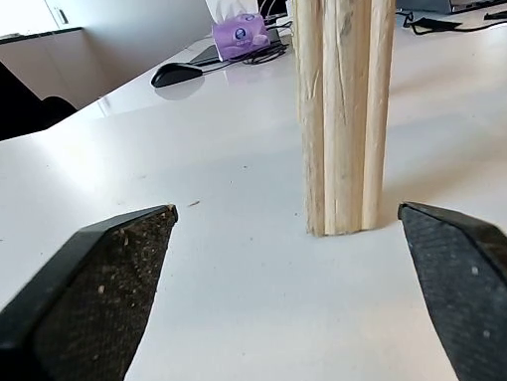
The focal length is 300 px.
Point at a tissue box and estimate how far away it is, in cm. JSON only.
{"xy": [239, 24], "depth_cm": 66.1}
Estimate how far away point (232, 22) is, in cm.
65.9
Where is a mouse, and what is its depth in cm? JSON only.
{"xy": [177, 73], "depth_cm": 65.3}
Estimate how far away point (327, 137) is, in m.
0.146
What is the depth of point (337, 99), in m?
0.137
